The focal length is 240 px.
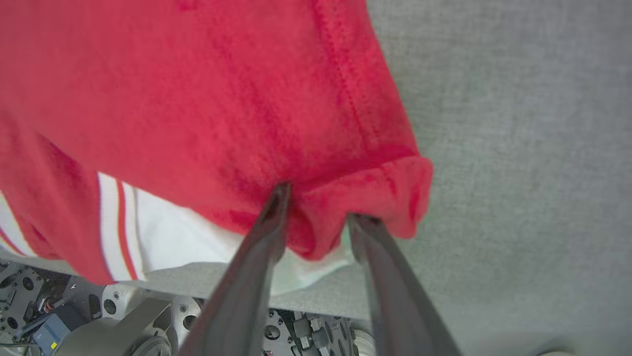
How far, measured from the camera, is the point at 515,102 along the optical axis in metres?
0.099

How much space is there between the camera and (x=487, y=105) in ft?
0.329

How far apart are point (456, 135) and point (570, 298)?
120mm

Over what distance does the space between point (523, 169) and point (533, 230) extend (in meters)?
0.034

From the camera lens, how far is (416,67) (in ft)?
0.320

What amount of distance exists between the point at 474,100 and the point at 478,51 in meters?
0.019

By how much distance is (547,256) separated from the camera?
0.397 feet

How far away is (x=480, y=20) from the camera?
8.8 centimetres

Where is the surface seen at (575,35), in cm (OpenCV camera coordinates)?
(10.1, -5.4, 8.7)

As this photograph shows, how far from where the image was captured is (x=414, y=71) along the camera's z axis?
9.8 centimetres

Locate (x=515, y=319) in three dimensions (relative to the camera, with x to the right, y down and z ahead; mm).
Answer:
(115, 83, 133)

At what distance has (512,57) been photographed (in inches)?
3.63

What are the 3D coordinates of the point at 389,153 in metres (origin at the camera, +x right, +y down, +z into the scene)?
(0.030, -0.009, 0.096)

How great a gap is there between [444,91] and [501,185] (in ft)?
0.176

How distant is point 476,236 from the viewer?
0.392 feet

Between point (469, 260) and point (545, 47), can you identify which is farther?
point (469, 260)

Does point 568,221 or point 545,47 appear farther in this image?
point 568,221

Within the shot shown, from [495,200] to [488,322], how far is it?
0.244ft

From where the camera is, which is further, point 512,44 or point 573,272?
point 573,272

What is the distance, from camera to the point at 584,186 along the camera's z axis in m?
0.108
